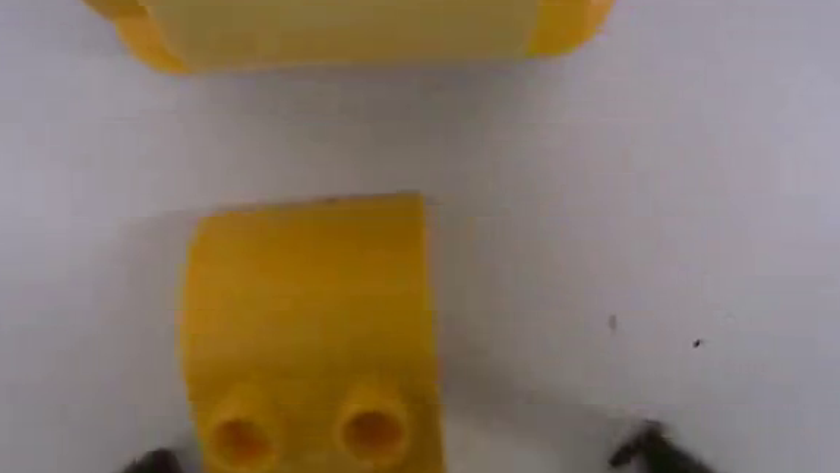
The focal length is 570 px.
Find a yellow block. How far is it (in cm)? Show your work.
Position in the image: (316, 387)
Edges: (190, 408), (437, 386)
Apparent span = sqrt((437 - 190)^2 + (408 - 386)^2) = 248 px
Actual span ≈ 3.1 cm
Depth = focal length * actual span / apparent span = 570 * 3.1 / 248 = 7.1 cm
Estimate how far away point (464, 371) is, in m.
0.093
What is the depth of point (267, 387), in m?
0.068
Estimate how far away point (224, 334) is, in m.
0.068
